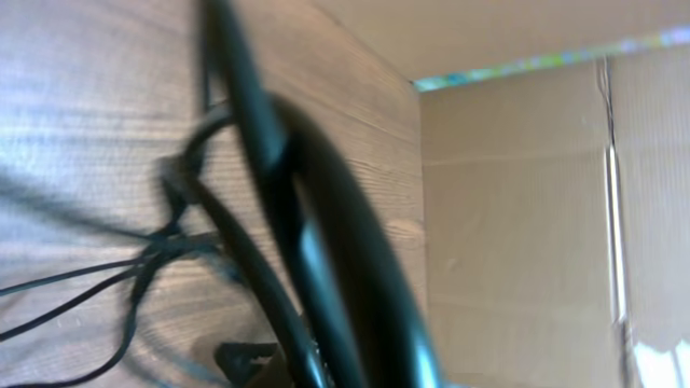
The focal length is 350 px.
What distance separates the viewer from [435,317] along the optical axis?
97.2 centimetres

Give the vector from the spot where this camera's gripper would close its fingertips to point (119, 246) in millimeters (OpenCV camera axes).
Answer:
(-199, 12, 211)

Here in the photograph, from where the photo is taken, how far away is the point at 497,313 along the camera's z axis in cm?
89.0

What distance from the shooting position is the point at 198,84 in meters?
0.384

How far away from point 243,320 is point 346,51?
1.663 feet

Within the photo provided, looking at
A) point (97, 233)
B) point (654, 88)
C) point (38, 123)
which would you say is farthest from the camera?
point (654, 88)

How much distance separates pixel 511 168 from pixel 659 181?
290mm

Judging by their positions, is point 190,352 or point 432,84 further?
point 432,84

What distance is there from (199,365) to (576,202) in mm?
837

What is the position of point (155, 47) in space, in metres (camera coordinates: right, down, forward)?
(-0.189, -0.145, 0.344)

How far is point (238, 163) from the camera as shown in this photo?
0.428 meters

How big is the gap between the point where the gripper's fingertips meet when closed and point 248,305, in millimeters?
369

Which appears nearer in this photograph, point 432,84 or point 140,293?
point 140,293

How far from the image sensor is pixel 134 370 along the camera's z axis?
0.311 meters

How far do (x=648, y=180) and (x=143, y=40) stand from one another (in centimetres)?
94.8

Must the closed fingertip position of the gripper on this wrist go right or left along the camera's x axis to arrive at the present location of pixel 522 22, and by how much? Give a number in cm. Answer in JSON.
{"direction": "right", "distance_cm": 34.2}

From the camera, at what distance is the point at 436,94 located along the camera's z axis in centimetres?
99.3

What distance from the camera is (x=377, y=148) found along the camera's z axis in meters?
0.762

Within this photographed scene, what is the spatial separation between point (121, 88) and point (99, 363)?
0.238 metres

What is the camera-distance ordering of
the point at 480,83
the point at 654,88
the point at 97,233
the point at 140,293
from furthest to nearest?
the point at 480,83
the point at 654,88
the point at 140,293
the point at 97,233

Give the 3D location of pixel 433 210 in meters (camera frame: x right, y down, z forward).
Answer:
(0.247, 0.046, 0.987)

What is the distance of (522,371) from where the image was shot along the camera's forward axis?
0.855 meters

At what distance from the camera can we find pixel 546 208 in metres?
0.842

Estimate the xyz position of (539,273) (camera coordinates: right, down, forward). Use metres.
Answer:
(0.469, 0.191, 0.844)

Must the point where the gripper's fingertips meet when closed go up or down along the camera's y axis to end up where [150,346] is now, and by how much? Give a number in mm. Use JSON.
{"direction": "down", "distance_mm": 108}

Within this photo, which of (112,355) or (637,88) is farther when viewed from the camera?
(637,88)

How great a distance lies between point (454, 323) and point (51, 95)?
955 mm
